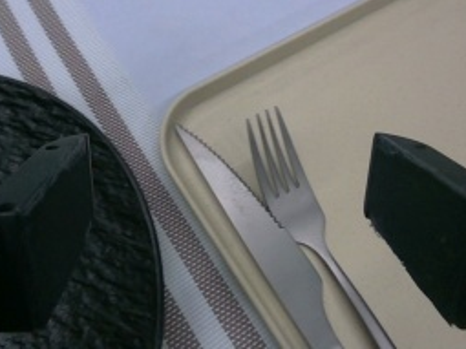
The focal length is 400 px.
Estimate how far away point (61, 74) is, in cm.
22.0
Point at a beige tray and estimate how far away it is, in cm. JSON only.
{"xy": [444, 66], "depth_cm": 23.7}
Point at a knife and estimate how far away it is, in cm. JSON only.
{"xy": [289, 271], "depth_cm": 17.7}
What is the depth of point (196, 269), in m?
0.18
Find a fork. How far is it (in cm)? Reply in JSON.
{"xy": [285, 189], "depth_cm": 19.5}
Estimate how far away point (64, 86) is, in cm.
21.6
